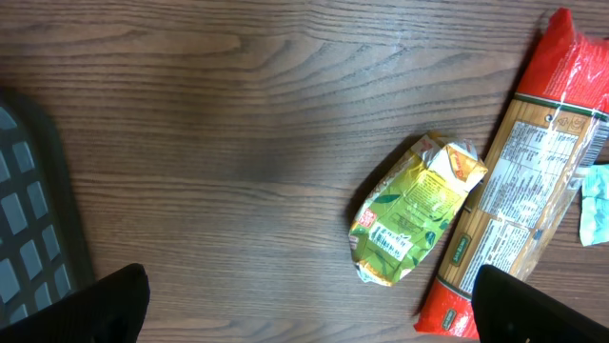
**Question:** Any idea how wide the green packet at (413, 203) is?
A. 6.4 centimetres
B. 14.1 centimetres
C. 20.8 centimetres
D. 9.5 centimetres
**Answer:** A

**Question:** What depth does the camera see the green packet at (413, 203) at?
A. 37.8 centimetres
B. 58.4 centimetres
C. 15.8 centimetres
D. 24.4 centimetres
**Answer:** D

